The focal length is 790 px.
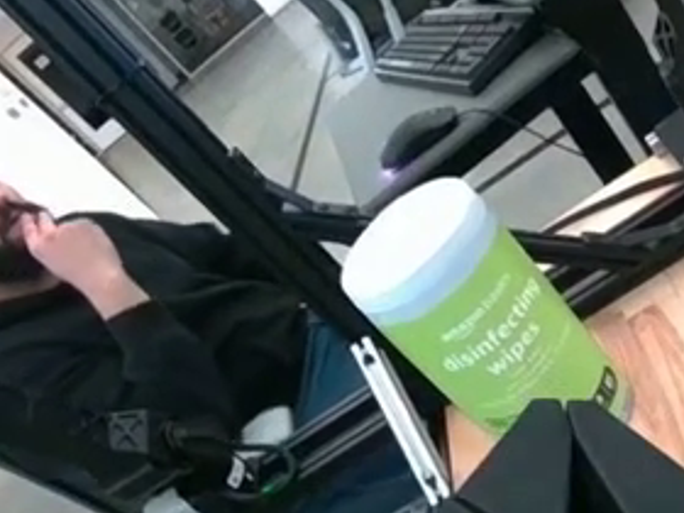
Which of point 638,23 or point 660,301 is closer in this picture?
point 660,301

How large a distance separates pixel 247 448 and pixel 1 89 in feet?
12.64

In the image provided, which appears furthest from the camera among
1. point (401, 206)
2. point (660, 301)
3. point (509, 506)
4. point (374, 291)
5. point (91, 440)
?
point (91, 440)

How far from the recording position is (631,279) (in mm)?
654

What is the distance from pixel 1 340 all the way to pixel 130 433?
0.48m

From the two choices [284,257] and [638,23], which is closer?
[284,257]

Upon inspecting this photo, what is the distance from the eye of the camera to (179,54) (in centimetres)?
554.5

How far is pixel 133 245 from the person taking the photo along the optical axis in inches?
51.42

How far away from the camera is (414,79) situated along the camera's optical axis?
1.25 m

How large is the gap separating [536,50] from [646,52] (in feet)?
0.48

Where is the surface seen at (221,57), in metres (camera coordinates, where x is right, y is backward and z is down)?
(-0.791, -5.753, -1.358)

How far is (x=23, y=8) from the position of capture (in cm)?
57.6

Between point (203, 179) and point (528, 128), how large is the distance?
55.7cm

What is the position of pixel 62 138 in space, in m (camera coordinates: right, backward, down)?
(-1.376, -4.360, -0.590)

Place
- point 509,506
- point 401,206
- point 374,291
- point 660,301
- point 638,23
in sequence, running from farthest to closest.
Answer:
point 638,23 → point 660,301 → point 401,206 → point 374,291 → point 509,506

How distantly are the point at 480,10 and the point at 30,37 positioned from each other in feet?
2.69

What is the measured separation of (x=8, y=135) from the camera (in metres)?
4.21

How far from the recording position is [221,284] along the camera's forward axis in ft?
4.40

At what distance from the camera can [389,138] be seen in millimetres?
1092

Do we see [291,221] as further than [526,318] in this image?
Yes

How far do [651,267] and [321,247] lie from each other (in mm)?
278

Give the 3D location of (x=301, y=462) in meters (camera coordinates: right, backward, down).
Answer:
(-0.037, -0.798, 0.205)

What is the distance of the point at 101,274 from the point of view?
3.834 ft
